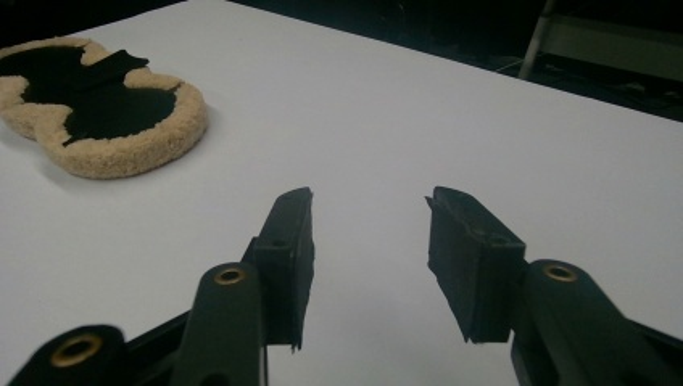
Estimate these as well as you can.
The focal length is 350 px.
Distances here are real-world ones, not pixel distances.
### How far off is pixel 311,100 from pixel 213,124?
0.100 metres

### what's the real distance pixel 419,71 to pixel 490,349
0.322 metres

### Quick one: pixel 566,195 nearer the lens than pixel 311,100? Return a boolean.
True

